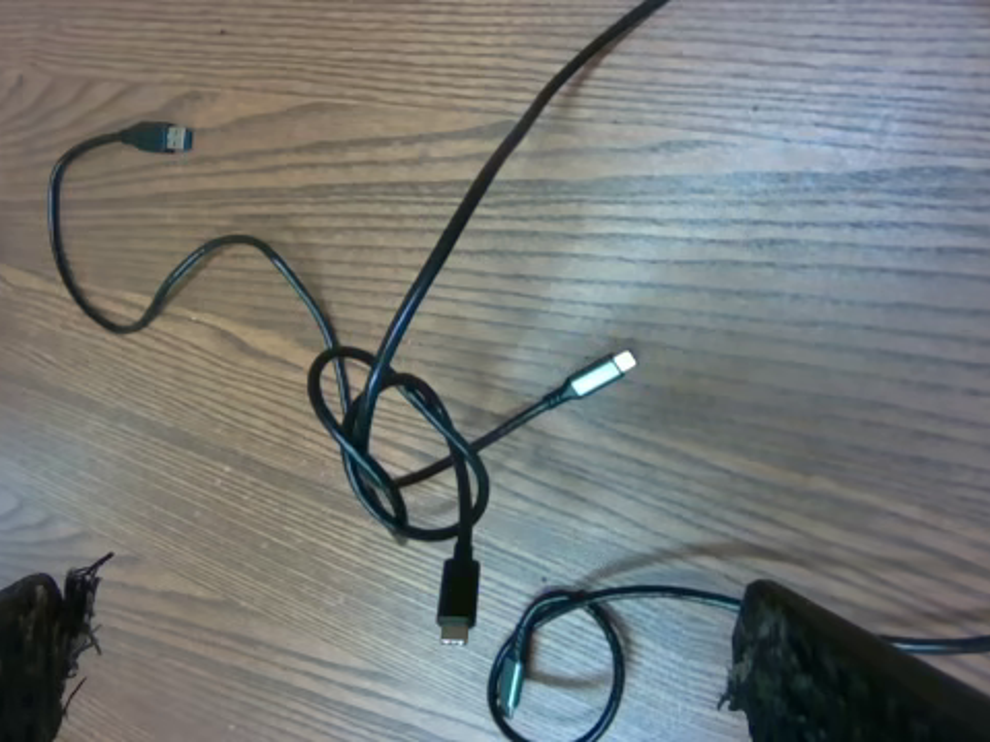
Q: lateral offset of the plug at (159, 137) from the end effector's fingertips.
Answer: 14.3 cm to the left
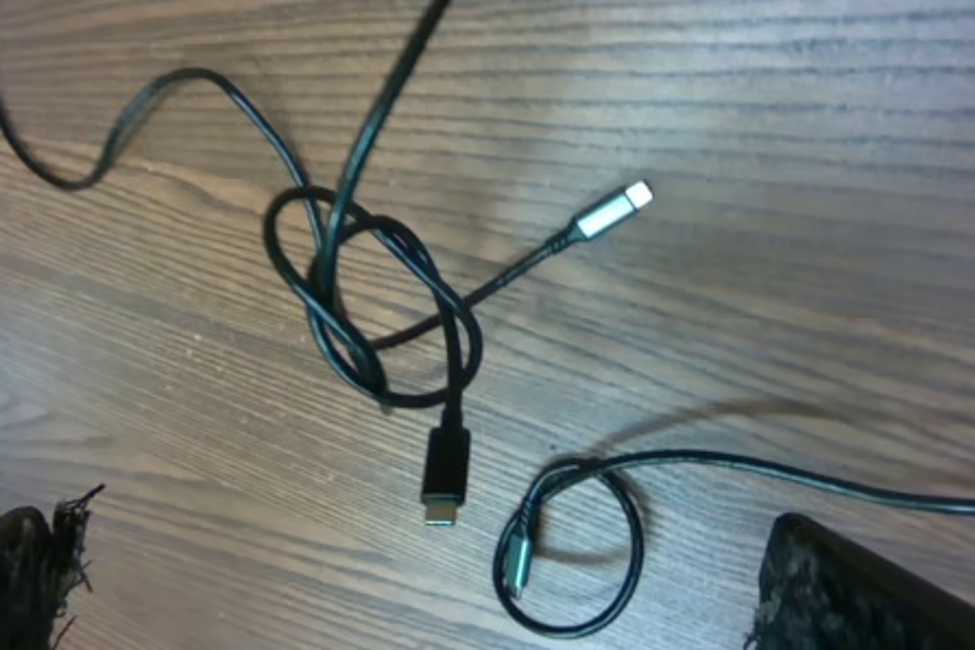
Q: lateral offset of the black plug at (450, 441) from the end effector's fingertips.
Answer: 0.8 cm to the right
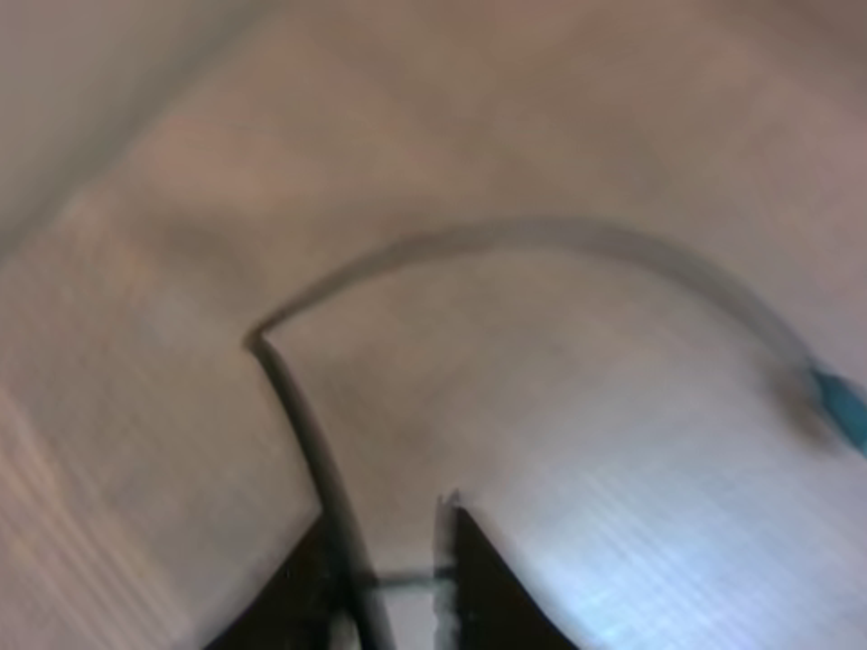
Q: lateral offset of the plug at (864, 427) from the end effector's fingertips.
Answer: 18.8 cm to the right
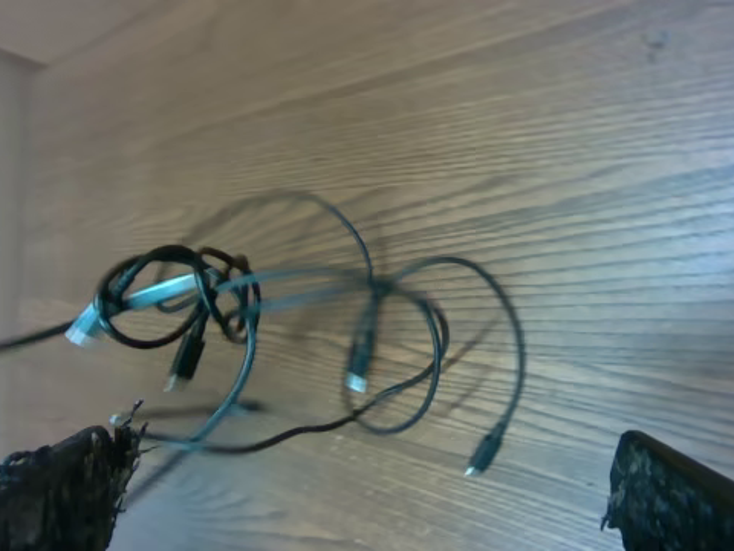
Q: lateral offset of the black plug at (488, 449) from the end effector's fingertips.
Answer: 7.6 cm to the right
